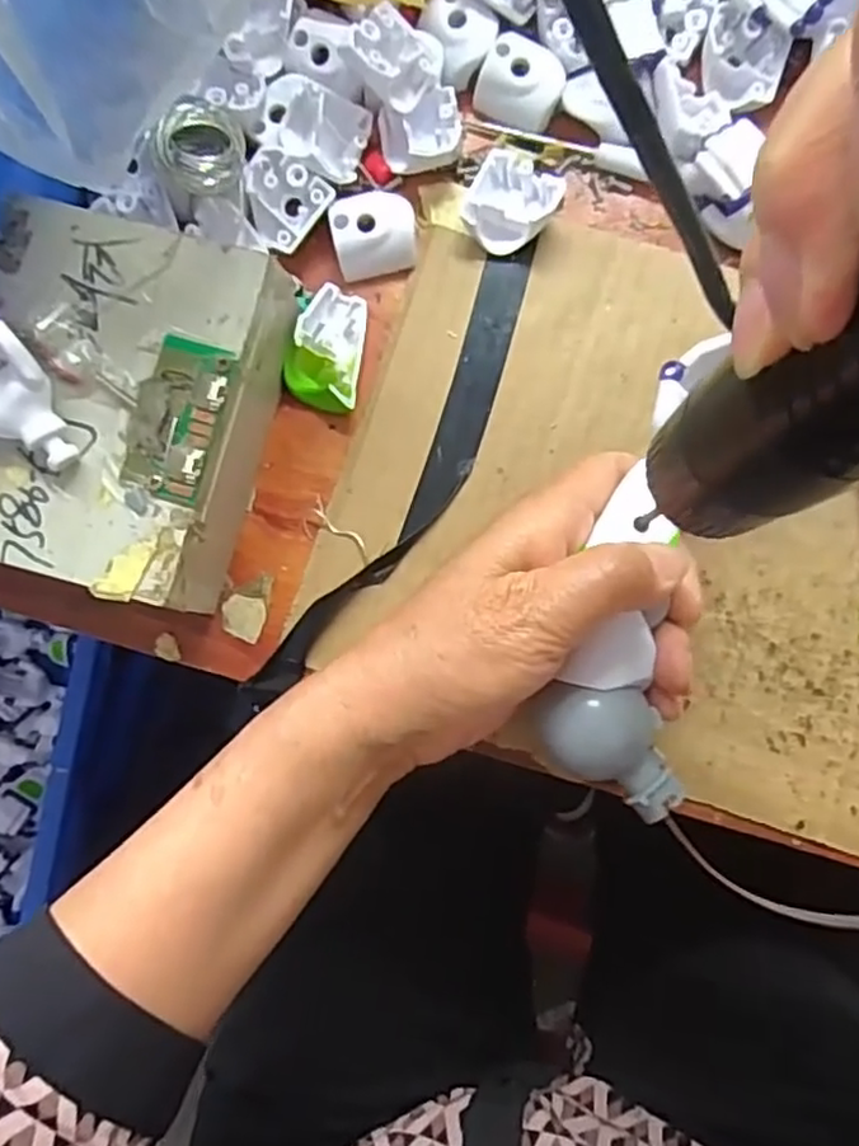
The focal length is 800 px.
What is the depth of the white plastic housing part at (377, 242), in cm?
30.3
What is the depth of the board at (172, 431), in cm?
25.8
